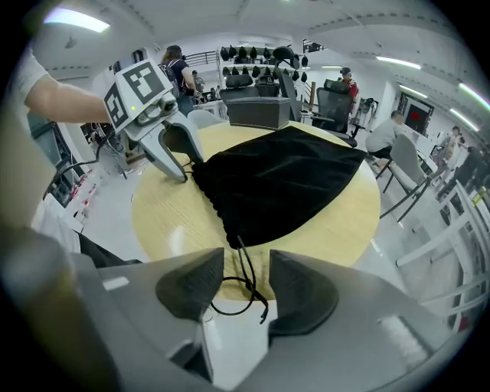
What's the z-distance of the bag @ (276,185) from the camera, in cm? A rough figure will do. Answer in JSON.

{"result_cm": 15}

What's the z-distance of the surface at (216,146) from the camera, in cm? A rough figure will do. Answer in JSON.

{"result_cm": 30}

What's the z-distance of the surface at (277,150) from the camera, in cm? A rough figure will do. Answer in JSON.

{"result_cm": 23}

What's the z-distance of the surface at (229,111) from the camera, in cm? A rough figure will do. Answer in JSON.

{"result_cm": 38}

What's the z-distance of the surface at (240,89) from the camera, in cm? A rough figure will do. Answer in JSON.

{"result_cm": 119}

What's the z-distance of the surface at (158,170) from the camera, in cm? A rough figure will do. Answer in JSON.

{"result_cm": 24}

